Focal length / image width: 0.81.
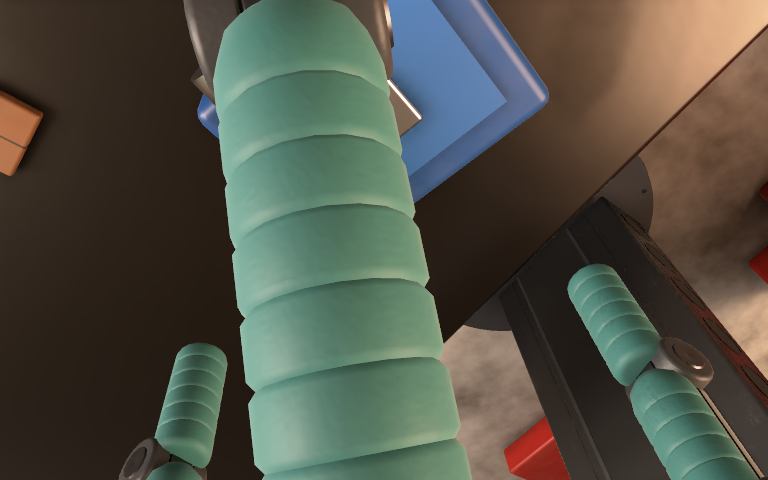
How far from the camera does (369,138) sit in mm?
51

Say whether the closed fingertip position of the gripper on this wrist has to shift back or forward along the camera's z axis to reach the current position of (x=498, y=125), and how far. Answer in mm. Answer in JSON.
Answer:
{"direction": "forward", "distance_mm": 183}

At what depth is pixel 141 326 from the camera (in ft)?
1.59

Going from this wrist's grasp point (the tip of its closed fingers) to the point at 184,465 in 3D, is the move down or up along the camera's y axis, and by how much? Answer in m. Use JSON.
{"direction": "down", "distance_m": 0.062}

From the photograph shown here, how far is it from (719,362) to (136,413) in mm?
634

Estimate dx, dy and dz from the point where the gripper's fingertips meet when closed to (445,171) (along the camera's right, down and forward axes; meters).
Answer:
(0.040, -0.037, 0.197)

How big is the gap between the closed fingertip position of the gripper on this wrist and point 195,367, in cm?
6.8

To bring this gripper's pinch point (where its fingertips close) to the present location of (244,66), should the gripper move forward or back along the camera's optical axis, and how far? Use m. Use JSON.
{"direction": "back", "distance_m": 0.125}

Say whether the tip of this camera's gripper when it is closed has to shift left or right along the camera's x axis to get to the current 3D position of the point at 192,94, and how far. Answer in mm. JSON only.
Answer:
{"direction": "left", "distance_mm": 116}

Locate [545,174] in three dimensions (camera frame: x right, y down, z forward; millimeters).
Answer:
(115, -47, 446)

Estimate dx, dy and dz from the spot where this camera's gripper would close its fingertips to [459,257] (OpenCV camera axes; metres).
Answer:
(0.061, 0.017, 0.304)

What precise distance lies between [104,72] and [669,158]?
1.20 m

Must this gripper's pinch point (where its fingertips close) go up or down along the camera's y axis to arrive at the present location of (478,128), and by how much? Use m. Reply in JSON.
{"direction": "up", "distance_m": 0.060}

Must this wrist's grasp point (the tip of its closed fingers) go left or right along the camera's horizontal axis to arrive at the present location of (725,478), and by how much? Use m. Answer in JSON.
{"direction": "right", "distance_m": 0.074}

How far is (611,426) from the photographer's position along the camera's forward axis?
80.7cm

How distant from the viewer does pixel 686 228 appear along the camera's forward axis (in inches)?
55.39

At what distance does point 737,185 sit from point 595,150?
3.630ft

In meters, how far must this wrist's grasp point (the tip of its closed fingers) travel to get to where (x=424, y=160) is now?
0.19

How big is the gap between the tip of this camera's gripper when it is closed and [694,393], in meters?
0.09

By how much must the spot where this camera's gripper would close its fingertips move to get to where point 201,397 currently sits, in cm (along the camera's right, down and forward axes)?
(-4.9, 4.8, 0.0)
